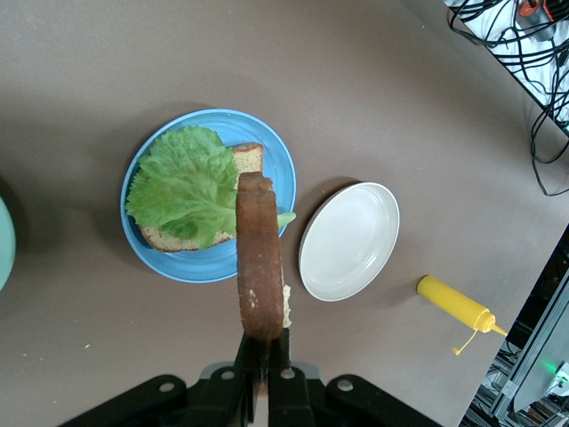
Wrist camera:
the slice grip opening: 17 millimeters
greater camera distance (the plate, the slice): The plate
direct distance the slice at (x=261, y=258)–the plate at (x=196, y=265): 286 millimeters
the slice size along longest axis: 81 millimeters
